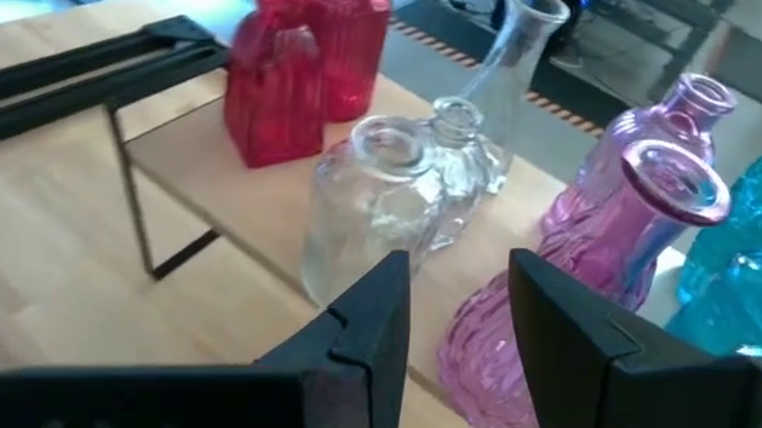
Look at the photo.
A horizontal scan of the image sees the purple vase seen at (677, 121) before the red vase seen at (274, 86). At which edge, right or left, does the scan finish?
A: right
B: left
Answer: B
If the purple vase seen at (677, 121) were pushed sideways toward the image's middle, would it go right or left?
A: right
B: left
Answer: B
